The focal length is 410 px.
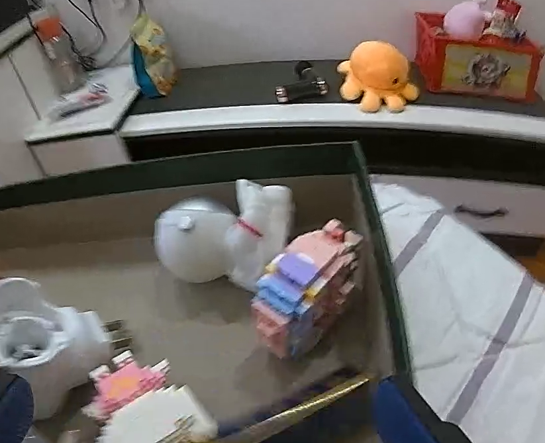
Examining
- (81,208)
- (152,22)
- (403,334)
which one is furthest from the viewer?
(152,22)

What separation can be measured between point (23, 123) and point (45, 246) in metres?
0.966

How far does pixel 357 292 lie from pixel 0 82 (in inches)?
43.13

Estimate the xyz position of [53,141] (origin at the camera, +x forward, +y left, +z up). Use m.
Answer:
(0.984, 0.582, 0.233)

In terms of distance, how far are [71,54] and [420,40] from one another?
1037 millimetres

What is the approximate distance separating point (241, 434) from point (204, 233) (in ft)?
0.299

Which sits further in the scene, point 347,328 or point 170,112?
point 170,112

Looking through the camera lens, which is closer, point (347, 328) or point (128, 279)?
point (347, 328)

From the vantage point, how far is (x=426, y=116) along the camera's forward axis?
89.2 cm

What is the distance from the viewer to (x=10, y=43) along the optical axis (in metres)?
0.897

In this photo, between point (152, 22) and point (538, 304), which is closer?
point (538, 304)

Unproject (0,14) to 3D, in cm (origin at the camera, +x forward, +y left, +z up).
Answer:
(87.5, 73.8, 63.3)

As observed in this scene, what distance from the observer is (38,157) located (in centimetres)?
102.8

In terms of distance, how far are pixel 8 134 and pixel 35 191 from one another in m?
0.930

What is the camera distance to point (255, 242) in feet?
0.599

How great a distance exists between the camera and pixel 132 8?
3.506ft

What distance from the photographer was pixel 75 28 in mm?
1103

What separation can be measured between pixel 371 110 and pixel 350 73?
4.64 inches

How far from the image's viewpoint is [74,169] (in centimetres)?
105.5

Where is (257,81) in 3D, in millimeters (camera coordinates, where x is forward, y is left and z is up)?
(1079, 30, 384)

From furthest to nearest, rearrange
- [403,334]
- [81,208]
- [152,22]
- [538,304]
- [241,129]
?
[152,22], [241,129], [81,208], [538,304], [403,334]

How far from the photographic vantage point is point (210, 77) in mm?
1139

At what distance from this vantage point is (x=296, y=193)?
218mm
